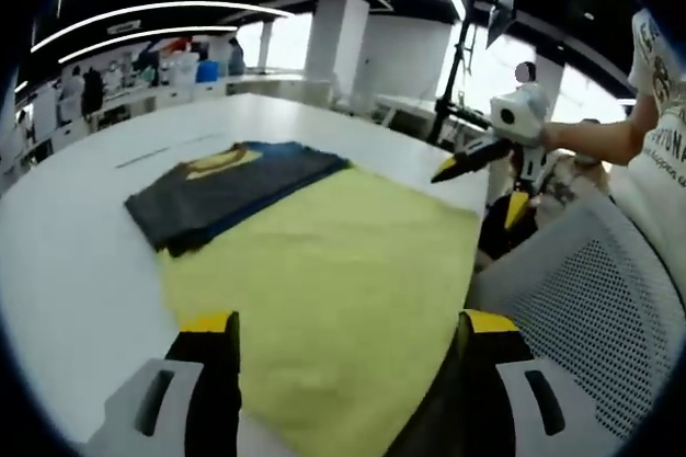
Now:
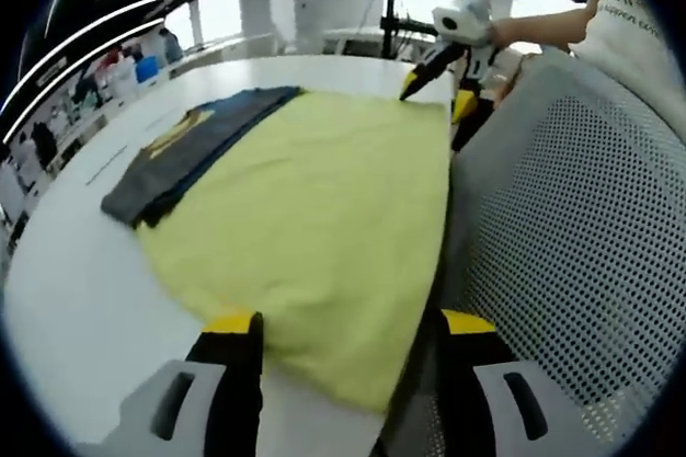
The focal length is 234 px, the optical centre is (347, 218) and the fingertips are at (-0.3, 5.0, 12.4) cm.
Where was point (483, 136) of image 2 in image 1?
[510, 260]
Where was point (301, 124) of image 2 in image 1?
[342, 202]
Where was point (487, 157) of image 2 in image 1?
[509, 282]
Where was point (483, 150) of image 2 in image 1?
[507, 275]
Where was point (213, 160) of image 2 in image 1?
[249, 213]
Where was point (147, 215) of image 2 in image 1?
[172, 244]
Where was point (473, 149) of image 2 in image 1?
[498, 272]
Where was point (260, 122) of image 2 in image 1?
[303, 187]
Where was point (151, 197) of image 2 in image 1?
[180, 228]
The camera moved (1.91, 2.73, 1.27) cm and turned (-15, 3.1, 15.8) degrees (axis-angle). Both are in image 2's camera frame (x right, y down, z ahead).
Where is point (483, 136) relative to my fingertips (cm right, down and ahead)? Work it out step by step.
Same point in image 1: (510, 260)
Lens distortion: too large to triangulate
Depth ≈ 18.8 cm
Right of the camera ≈ 13.3 cm
Down from the camera ≈ -8.0 cm
Offset = (right, down, depth) - fingertips = (13.3, -8.0, 18.8) - (-0.3, 5.0, 12.4) = (13.6, -13.0, 6.4) cm
Is that point where the fingertips would close? no
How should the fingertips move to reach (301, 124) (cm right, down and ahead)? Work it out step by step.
Same point in image 1: (342, 202)
Lens distortion: too large to triangulate
Depth ≈ 26.7 cm
Right of the camera ≈ -5.6 cm
Down from the camera ≈ -11.6 cm
Offset = (right, down, depth) - fingertips = (-5.6, -11.6, 26.7) - (-0.3, 5.0, 12.4) = (-5.3, -16.6, 14.3) cm
Is that point where the fingertips would close? no
